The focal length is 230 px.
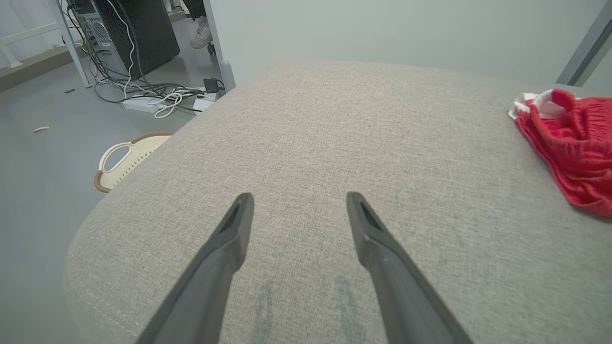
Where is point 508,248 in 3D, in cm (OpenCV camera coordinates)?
(12.9, 4.3, 14.7)

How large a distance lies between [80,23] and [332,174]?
167.6 centimetres

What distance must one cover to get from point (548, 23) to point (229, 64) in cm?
87.2

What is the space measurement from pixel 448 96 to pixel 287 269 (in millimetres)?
280

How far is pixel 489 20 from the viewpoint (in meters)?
0.52

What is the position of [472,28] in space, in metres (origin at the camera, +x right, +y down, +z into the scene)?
(0.391, -0.365, 0.538)

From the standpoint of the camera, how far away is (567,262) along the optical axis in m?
0.14

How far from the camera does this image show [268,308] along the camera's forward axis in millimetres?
137

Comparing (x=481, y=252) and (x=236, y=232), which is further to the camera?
(x=481, y=252)

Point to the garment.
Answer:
(568,138)

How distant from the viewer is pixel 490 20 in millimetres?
517

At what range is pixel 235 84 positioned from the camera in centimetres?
85.9

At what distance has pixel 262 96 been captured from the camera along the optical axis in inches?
12.78

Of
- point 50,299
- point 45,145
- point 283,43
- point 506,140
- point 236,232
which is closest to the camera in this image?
point 236,232

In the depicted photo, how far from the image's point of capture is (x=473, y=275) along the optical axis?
13.9 cm

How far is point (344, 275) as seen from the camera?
0.478 ft

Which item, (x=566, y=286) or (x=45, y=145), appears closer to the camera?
(x=566, y=286)

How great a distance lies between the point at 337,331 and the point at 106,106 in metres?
1.48
